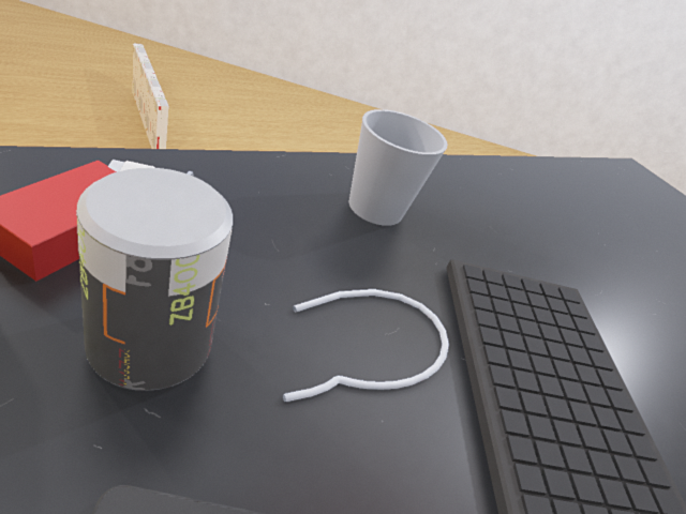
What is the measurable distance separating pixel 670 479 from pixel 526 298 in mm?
164

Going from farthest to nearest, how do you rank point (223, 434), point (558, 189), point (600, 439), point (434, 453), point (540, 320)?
point (558, 189), point (540, 320), point (600, 439), point (434, 453), point (223, 434)

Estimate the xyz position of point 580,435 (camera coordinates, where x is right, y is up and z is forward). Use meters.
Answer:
(0.159, -0.120, 0.343)

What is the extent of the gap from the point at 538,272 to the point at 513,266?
0.027 m

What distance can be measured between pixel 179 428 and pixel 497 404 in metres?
0.205

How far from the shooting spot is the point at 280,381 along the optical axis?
329mm

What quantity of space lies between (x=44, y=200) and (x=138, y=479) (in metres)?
0.205

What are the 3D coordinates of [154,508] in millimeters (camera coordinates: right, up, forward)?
(-90, -120, 244)

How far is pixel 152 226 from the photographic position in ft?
0.795

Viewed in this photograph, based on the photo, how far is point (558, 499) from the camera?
0.991ft

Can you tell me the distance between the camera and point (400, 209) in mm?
491

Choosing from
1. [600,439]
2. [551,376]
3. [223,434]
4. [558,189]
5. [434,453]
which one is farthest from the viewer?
[558,189]

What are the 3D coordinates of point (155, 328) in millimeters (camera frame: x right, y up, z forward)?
(-96, -37, 262)

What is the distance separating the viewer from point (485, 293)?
433mm

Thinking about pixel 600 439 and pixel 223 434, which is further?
pixel 600 439

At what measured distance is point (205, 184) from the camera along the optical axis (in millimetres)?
280

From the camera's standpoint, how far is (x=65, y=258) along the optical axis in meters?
0.349

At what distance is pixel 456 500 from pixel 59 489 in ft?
0.695

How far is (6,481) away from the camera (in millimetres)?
243

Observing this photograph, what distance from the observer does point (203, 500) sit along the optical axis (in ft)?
0.855

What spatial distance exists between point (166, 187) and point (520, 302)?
30.7 centimetres

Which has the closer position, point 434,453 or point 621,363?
point 434,453

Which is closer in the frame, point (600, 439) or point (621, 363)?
point (600, 439)
